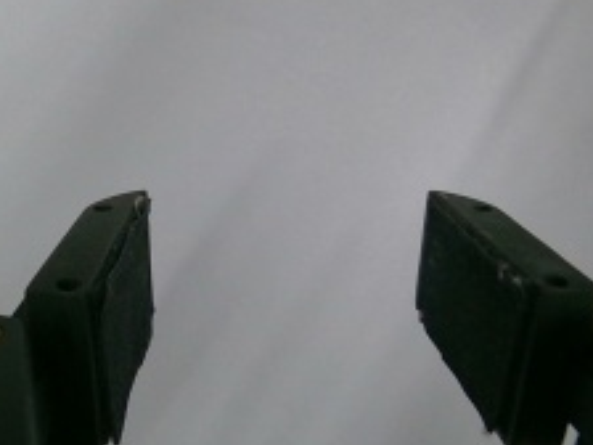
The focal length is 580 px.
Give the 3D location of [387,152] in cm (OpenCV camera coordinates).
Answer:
(3.2, -2.5, 20.8)

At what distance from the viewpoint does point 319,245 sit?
0.651ft

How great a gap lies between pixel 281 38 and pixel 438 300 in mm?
134

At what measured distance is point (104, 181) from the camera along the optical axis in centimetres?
19.0

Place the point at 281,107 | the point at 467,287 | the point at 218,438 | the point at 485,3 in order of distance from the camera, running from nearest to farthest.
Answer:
the point at 467,287, the point at 218,438, the point at 281,107, the point at 485,3

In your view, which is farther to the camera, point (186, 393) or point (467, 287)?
point (186, 393)

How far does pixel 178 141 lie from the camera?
0.197m

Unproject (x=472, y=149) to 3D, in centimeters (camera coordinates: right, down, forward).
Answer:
(6.3, -2.6, 21.4)

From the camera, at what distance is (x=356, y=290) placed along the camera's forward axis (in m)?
0.198

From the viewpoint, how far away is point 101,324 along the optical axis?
7.6cm

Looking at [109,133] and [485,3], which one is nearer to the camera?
[109,133]

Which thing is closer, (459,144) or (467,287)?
(467,287)

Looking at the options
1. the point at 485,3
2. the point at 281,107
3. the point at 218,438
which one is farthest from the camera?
the point at 485,3

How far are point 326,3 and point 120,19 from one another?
0.246ft

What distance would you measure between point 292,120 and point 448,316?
11.8 centimetres

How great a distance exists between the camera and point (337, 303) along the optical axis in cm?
19.6

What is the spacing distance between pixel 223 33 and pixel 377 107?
0.061 meters

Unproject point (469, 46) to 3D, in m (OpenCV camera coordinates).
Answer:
(0.064, -0.065, 0.221)

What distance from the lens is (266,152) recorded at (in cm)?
20.1

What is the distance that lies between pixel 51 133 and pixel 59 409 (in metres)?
0.136

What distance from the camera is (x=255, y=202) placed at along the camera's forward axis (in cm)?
19.7

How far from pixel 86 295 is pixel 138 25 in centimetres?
15.4

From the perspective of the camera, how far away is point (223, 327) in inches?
7.41
